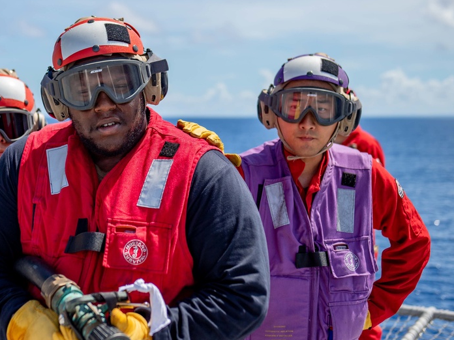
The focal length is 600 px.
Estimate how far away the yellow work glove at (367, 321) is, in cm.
290.8
